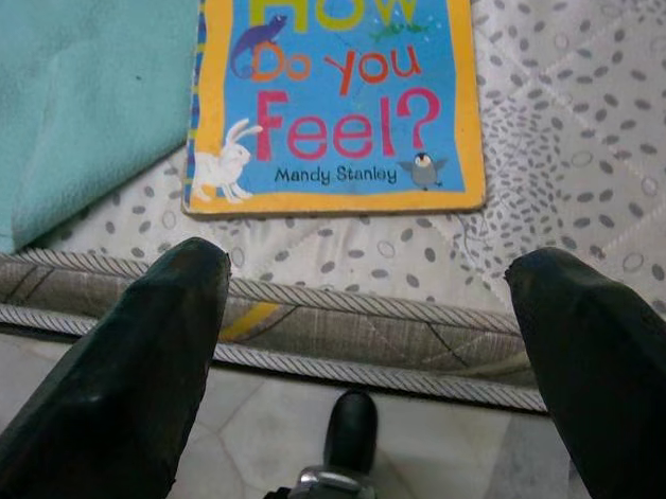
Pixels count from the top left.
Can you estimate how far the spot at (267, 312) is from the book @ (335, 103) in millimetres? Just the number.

139

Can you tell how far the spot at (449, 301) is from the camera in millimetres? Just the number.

244

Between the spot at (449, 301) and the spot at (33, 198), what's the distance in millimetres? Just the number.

271

